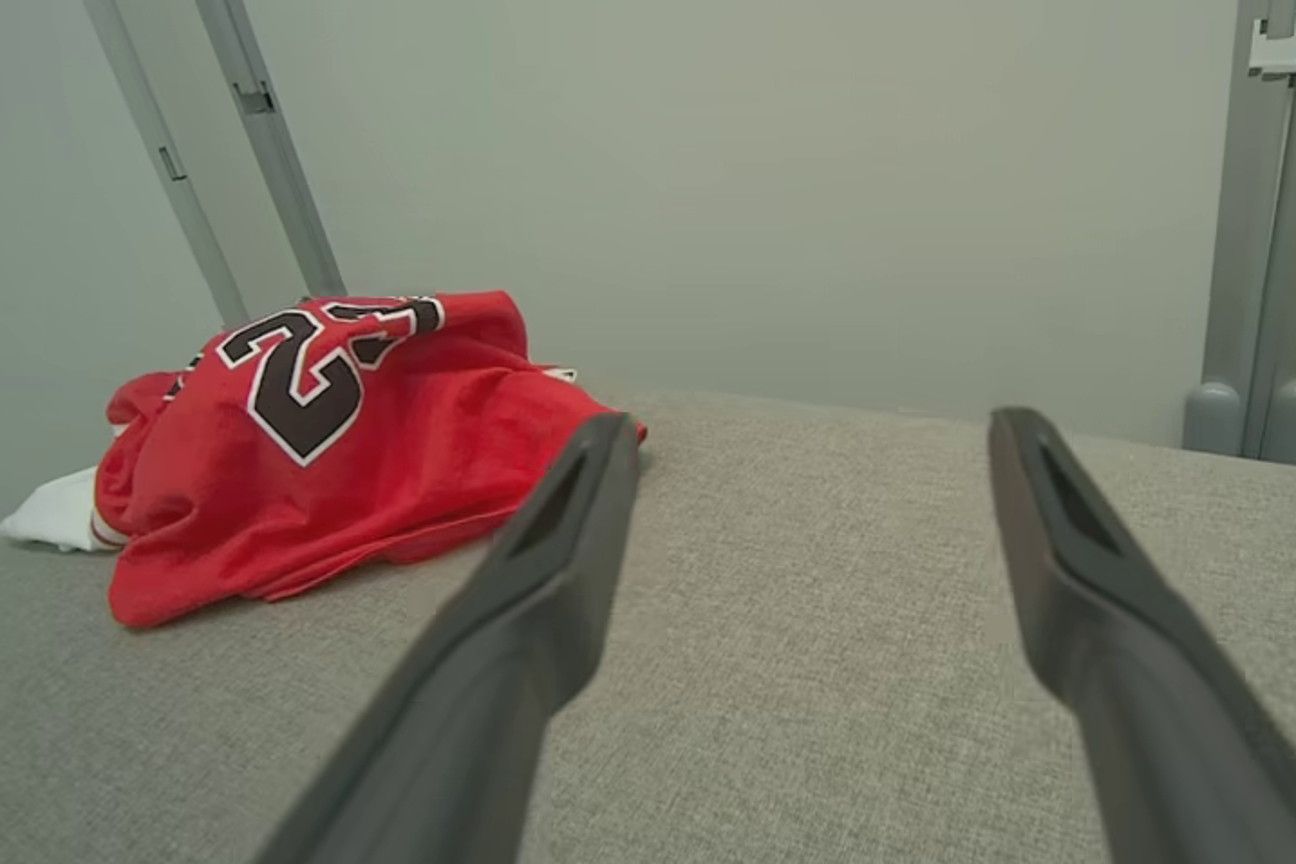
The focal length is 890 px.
depth of the garment
=> about 33.7 cm
will need to grip the garment, how wide is it
=> about 10.6 cm
what length is the garment
=> about 20.4 cm
